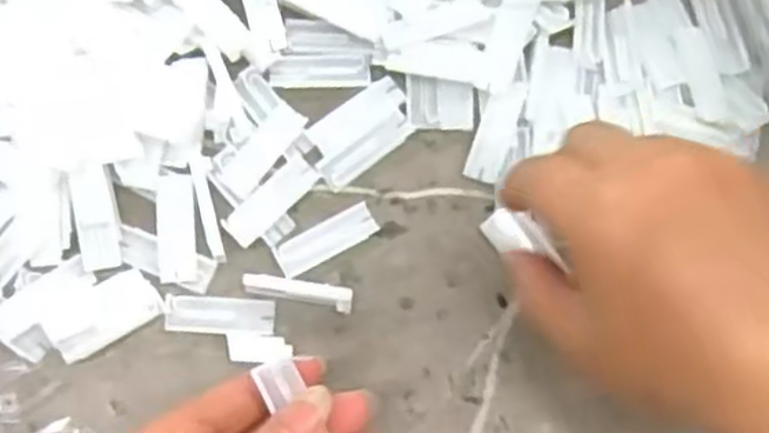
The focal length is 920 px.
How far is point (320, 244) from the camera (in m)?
0.362
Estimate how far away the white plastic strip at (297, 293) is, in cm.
35.6
